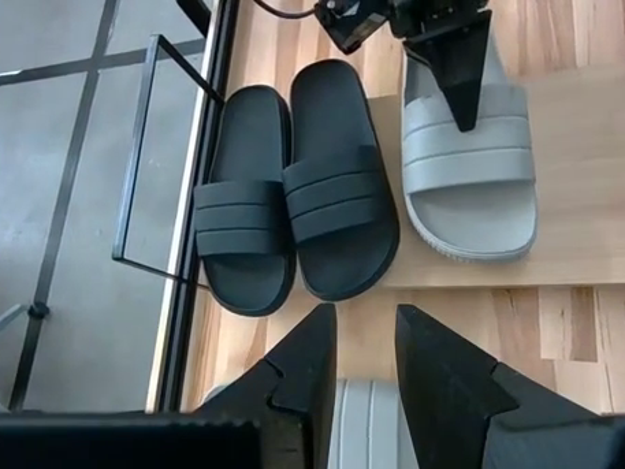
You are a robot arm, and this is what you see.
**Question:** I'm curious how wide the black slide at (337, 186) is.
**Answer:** 88 mm

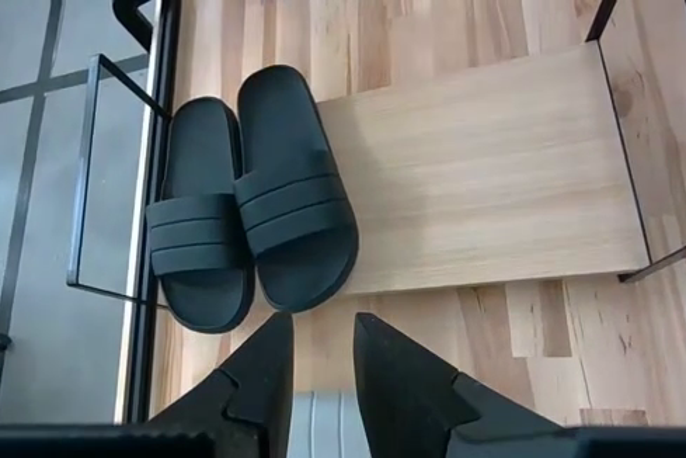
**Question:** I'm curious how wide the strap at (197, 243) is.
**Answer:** 89 mm

